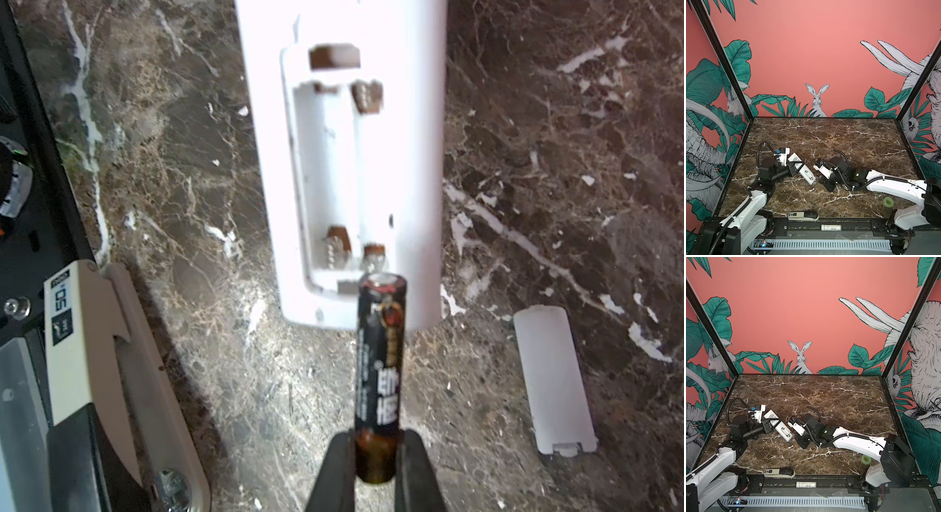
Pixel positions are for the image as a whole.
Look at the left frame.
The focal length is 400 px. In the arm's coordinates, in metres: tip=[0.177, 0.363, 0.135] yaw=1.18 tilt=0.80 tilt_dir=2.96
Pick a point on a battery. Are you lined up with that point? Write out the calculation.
Battery: at (376, 373)
Spot straight below the gripper: (366, 455)
Offset right in the picture: about 0.006 m
Offset up in the picture: about 0.017 m
Picture right, in the arm's axes = (cos(yaw), sin(yaw)) = (cos(1.18), sin(1.18)) = (0.381, 0.925)
Picture up, in the arm's axes = (-sin(yaw), cos(yaw)) = (-0.925, 0.381)
Move = offset right * picture right + offset up * picture up = 0.006 * (0.381, 0.925) + 0.017 * (-0.925, 0.381) = (-0.013, 0.012) m
New position = tip + move = (0.177, 0.363) + (-0.013, 0.012) = (0.164, 0.375) m
Length of the move = sqrt((-0.013)^2 + 0.012^2) = 0.018 m
Lined up (within 0.02 m)? 0.018 < 0.02, so yes
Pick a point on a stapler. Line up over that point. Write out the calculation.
Stapler: at (92, 379)
Spot straight below the gripper: (366, 455)
Offset right in the picture: about -0.152 m
Offset up in the picture: about 0.012 m
Picture right, in the arm's axes = (cos(yaw), sin(yaw)) = (cos(1.18), sin(1.18)) = (0.381, 0.925)
Picture up, in the arm's axes = (-sin(yaw), cos(yaw)) = (-0.925, 0.381)
Move = offset right * picture right + offset up * picture up = -0.152 * (0.381, 0.925) + 0.012 * (-0.925, 0.381) = (-0.069, -0.136) m
New position = tip + move = (0.177, 0.363) + (-0.069, -0.136) = (0.108, 0.227) m
Length of the move = sqrt((-0.069)^2 + (-0.136)^2) = 0.153 m
Lined up before the move (within 0.02 m)? 0.153 >= 0.02, so no
